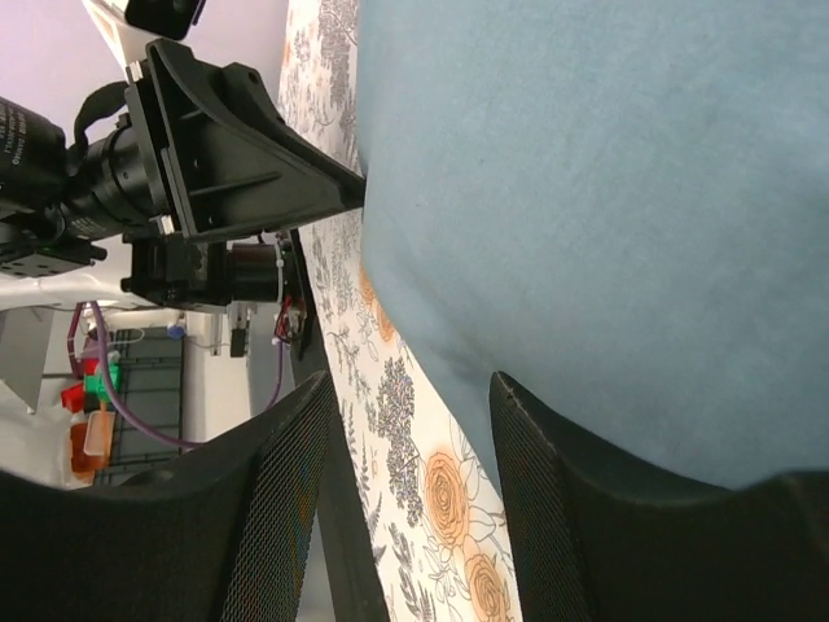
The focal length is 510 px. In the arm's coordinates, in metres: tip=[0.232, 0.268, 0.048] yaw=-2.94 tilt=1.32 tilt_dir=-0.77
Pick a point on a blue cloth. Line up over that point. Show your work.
Blue cloth: pixel (597, 217)
Spot straight below the gripper: (475, 380)
Offset right in the picture ≈ 0.062 m
Offset up in the picture ≈ 0.036 m
Picture right, in the arm's axes = (cos(yaw), sin(yaw)) = (cos(-2.94), sin(-2.94)) = (-0.980, -0.200)
Picture up, in the arm's axes = (-sin(yaw), cos(yaw)) = (0.200, -0.980)
Move = offset right · picture right + offset up · picture up = 0.062 · (-0.980, -0.200) + 0.036 · (0.200, -0.980) = (-0.054, -0.048) m
New position = tip + move = (0.232, 0.268) + (-0.054, -0.048) = (0.178, 0.220) m
Length of the move = √((-0.054)² + (-0.048)²) = 0.072 m
Lined up already (within 0.02 m)? 0.072 ≥ 0.02, so no
